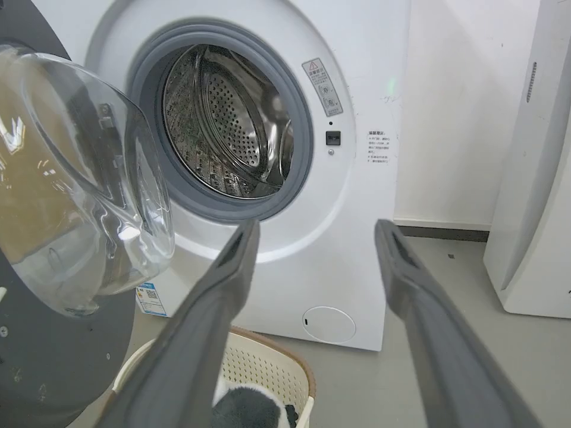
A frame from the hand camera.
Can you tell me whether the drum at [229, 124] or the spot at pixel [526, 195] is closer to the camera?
The spot at pixel [526, 195].

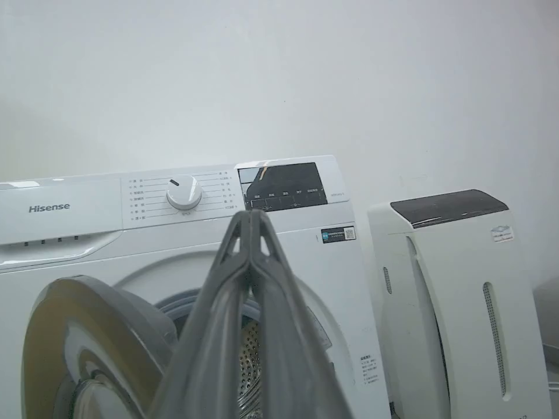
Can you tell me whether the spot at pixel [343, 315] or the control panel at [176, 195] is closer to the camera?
The control panel at [176, 195].

